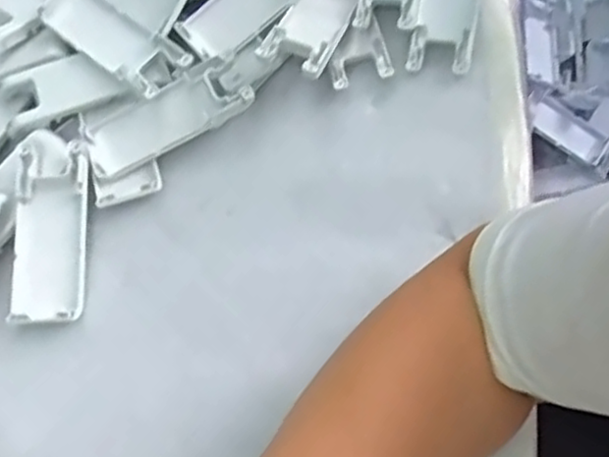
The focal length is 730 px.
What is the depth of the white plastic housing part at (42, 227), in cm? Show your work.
Opposite edges: (52, 134), (43, 322)
Physical size: about 11.0 cm
Apparent size = sqrt((52 - 43)^2 + (322 - 134)^2) = 188 px
Depth = focal length * physical size / apparent size = 730 * 11.0 / 188 = 42.7 cm
